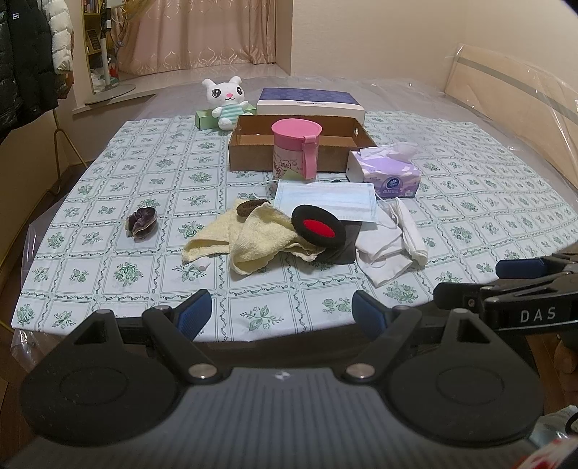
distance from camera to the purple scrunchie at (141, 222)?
approximately 40.4 centimetres
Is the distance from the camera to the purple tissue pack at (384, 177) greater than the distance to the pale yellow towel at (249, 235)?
yep
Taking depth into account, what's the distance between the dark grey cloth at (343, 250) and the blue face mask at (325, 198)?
approximately 10.2 centimetres
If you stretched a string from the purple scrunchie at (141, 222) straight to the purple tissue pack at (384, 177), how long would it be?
approximately 45.3 centimetres
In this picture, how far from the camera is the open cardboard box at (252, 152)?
approximately 55.8 centimetres
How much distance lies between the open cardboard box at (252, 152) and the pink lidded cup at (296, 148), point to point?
approximately 14.1 centimetres
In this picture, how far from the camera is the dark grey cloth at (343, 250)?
approximately 39.8 centimetres
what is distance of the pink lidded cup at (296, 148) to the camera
approximately 45.0 centimetres
